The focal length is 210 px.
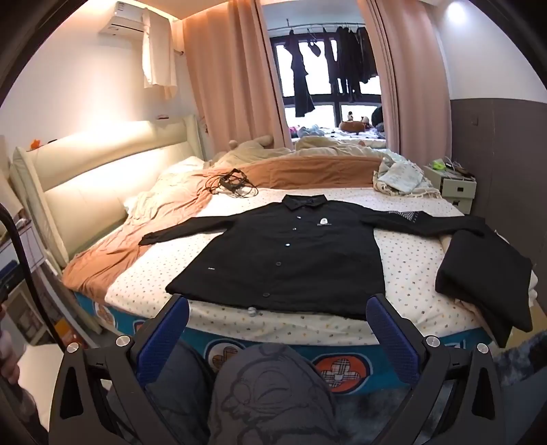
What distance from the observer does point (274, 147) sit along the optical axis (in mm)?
1830

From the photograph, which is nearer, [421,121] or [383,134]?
[421,121]

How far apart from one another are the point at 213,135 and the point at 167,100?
0.62 m

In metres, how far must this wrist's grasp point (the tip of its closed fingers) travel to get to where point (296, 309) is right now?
0.26

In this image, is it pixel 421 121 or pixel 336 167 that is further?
pixel 421 121

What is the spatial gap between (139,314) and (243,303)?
30.6cm

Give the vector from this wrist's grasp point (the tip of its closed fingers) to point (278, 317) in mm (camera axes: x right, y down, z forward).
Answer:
(2, 116, 253)

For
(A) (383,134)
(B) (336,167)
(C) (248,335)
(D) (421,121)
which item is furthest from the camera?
(A) (383,134)

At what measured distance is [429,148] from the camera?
1.43 m

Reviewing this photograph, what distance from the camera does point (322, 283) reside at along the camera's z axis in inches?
16.97

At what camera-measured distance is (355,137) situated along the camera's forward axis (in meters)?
1.95

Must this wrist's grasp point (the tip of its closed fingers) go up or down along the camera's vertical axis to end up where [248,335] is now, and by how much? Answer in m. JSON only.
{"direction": "down", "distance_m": 0.156}

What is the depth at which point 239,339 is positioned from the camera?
0.39m

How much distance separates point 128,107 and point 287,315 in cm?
177.4

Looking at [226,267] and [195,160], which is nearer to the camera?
[226,267]

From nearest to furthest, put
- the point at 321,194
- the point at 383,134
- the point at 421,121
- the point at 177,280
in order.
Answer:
the point at 177,280 → the point at 321,194 → the point at 421,121 → the point at 383,134

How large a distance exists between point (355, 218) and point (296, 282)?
15.03 inches

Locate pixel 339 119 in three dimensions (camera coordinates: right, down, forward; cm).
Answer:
(80.6, -151.6, 233.9)

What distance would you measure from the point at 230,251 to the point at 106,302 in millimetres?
430

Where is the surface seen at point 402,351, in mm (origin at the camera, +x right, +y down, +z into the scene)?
(53, 48, 68)

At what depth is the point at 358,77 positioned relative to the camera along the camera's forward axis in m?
1.62

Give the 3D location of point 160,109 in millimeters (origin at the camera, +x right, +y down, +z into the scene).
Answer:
(-1070, -1175, 1454)

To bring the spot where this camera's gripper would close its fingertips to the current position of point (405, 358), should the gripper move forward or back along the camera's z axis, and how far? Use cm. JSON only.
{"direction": "back", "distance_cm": 6.4}

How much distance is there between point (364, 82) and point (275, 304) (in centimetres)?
233.9

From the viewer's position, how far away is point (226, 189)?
44.68 inches

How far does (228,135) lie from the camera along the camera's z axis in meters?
1.84

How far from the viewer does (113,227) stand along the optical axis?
0.97m
